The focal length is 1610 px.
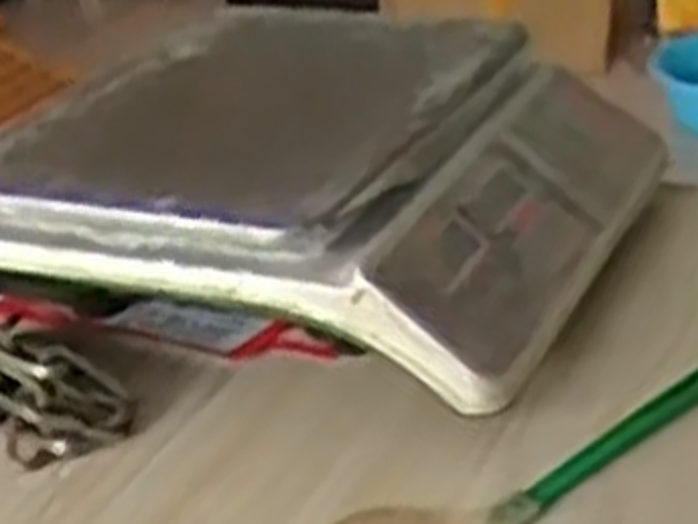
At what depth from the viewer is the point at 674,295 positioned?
0.897 metres

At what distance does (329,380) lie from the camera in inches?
32.45

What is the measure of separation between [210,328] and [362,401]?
0.365 ft

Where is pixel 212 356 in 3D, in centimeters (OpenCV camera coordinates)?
(-7.2, 4.9, 84.0)

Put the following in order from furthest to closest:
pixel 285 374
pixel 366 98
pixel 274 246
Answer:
pixel 366 98 → pixel 285 374 → pixel 274 246

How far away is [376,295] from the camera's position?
73.7 cm

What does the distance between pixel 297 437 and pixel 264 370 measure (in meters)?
0.044

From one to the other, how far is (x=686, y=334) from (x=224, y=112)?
29.7 centimetres

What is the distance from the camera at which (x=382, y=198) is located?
0.796 m

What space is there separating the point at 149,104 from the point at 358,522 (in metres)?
0.312

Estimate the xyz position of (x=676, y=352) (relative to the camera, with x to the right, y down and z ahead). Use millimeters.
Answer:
(168, 46, 831)

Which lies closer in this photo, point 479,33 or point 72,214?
point 72,214

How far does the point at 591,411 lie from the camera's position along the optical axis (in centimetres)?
78.9

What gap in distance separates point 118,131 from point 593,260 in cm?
27.3

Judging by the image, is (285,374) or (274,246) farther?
(285,374)

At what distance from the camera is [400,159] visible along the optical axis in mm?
797

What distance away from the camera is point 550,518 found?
0.685 meters

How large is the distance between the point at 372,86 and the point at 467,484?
292mm

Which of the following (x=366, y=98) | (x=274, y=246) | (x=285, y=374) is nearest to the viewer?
(x=274, y=246)

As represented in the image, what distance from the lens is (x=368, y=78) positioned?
0.958 meters

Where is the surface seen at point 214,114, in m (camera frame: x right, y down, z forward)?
(-0.079, -0.086, 0.944)

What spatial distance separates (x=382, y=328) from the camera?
29.26 inches
